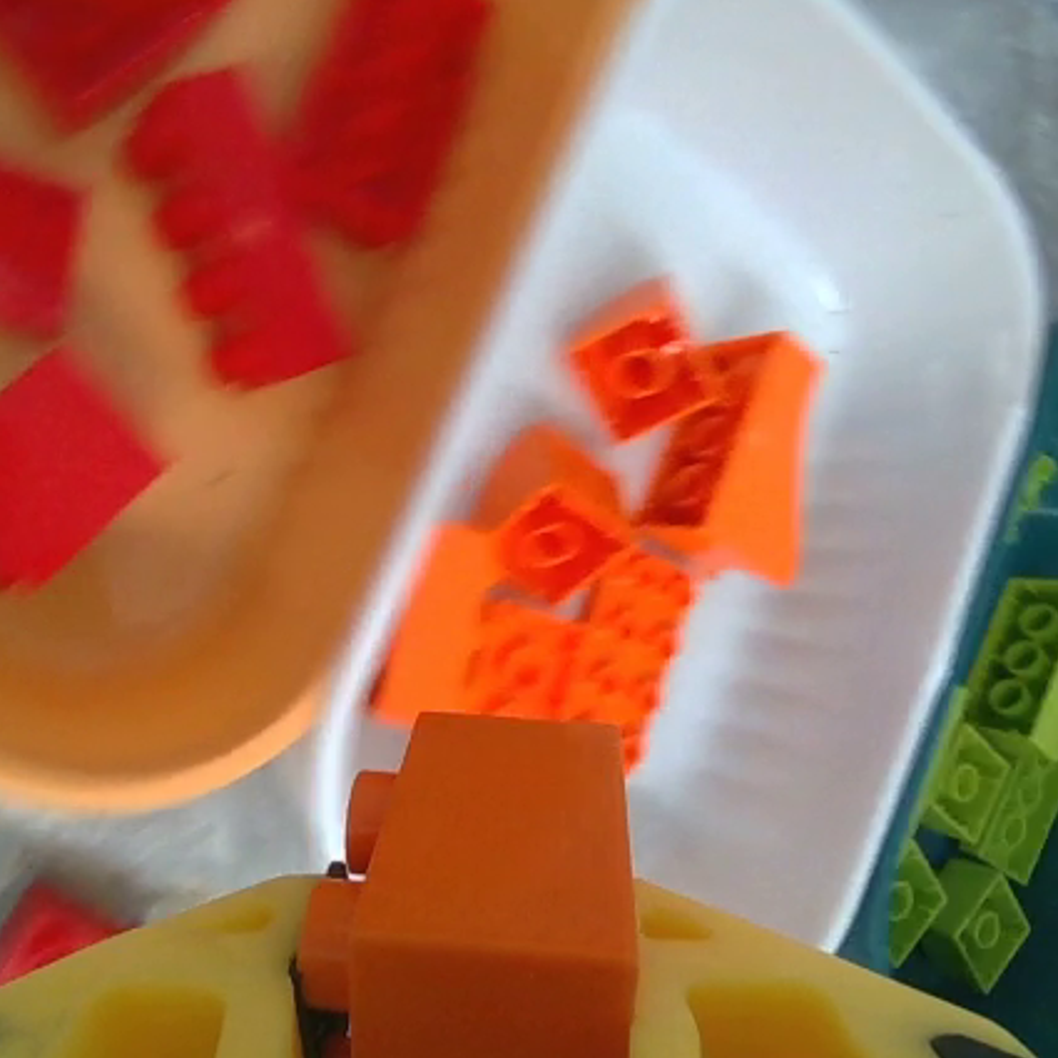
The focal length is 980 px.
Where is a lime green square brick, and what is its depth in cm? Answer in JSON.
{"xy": [974, 937], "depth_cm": 34.0}
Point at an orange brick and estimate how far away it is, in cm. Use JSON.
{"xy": [548, 506], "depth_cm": 24.9}
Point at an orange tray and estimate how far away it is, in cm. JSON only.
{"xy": [135, 683], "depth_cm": 22.4}
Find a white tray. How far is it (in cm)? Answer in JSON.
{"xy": [760, 158], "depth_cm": 27.1}
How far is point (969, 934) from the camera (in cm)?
34.0
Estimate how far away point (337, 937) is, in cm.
7.2
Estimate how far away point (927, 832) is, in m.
0.353
